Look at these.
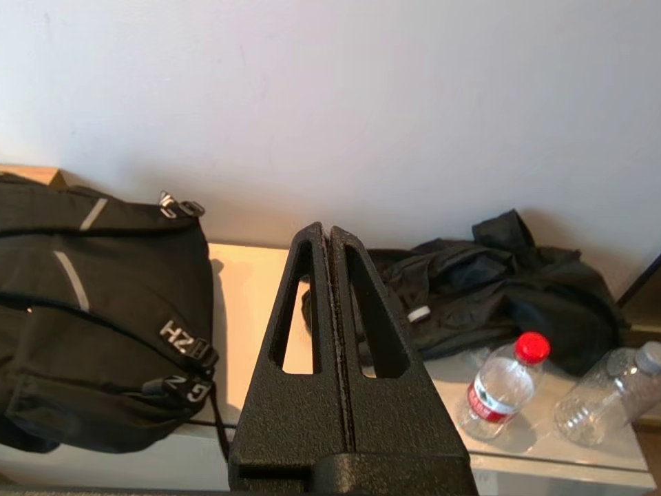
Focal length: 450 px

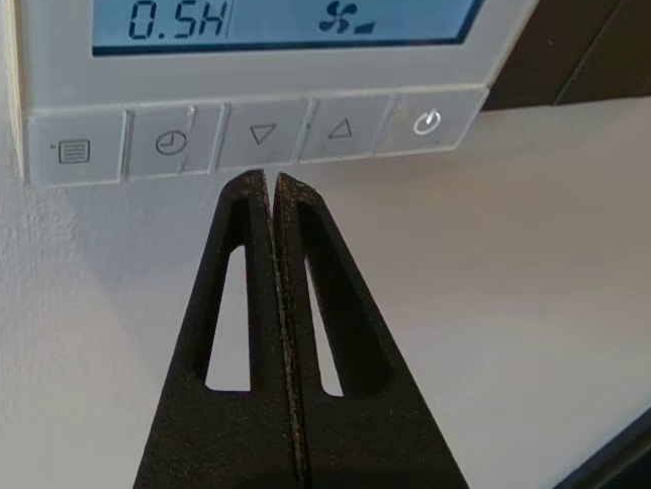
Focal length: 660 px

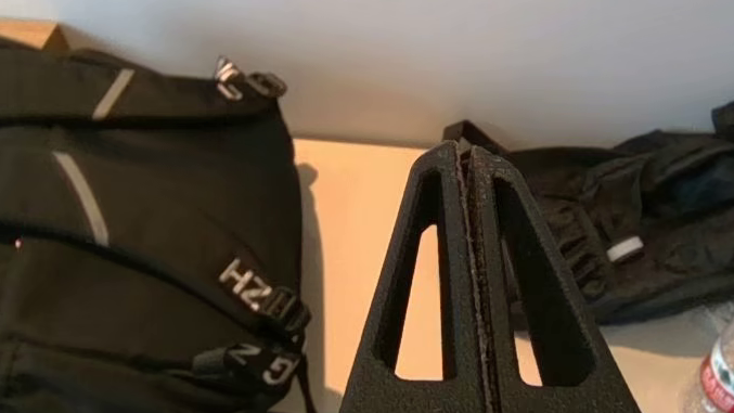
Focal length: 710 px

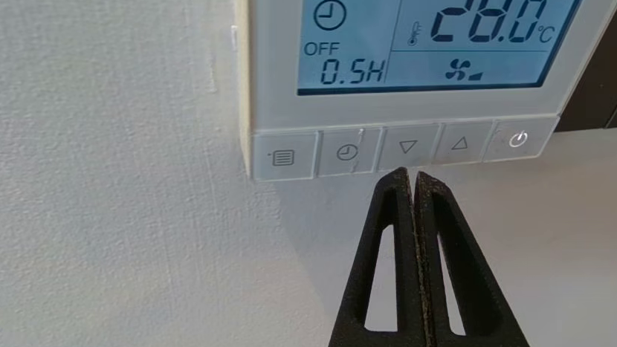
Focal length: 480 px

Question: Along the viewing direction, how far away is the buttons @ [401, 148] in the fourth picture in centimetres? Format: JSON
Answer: {"estimate_cm": 12.5}

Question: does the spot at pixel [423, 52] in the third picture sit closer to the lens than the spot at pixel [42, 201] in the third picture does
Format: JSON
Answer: {"estimate": false}

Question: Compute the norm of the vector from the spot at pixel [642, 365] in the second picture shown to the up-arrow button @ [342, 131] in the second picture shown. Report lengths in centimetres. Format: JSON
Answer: {"estimate_cm": 33.8}

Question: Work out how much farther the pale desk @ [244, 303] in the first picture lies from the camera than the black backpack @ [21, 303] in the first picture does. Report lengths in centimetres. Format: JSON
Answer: {"estimate_cm": 30.9}

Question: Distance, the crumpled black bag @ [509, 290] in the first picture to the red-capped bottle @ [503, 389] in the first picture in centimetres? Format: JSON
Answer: {"estimate_cm": 15.2}

